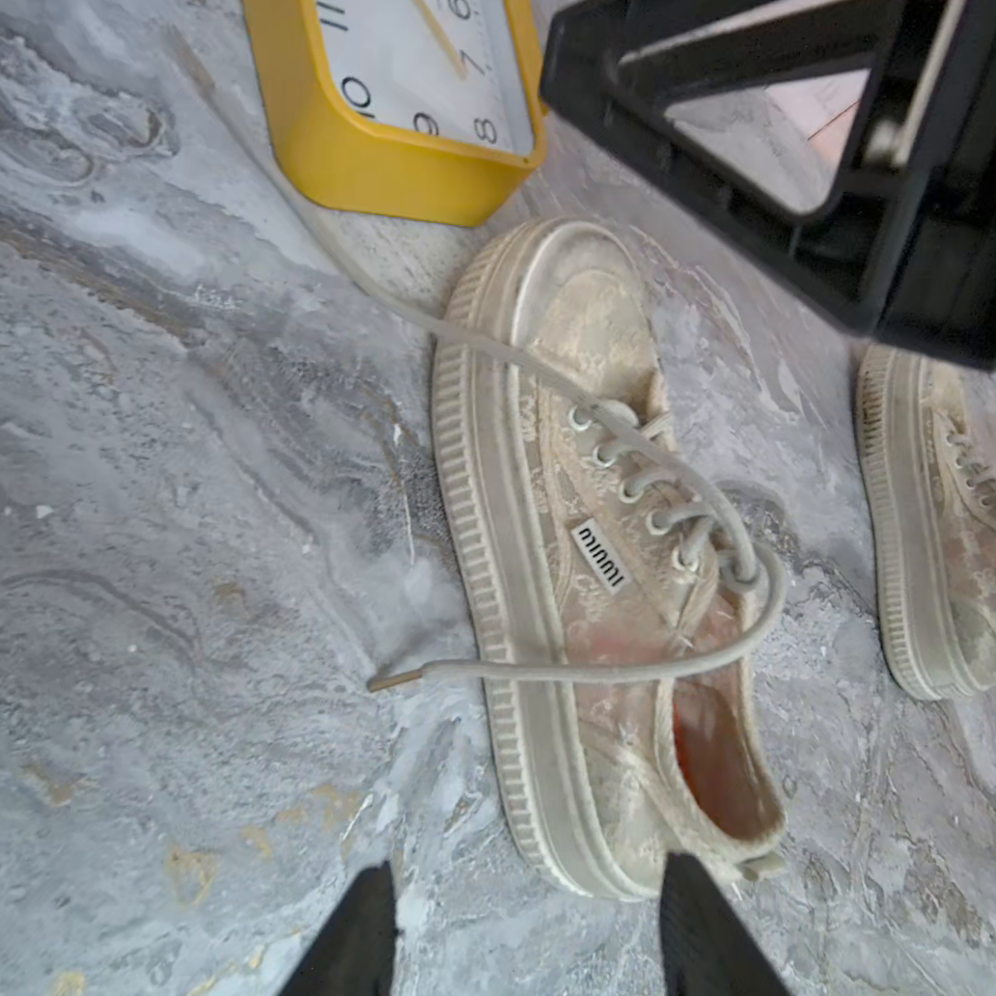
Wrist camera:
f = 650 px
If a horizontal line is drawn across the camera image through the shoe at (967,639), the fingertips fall below it.
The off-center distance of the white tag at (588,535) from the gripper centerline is 2.0 cm right.
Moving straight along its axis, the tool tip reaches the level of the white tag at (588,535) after 13.2 cm.
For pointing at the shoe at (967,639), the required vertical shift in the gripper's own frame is down.
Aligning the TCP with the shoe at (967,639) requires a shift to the right.
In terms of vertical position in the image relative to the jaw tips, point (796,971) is further down.
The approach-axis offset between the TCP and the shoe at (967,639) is 26.9 cm.
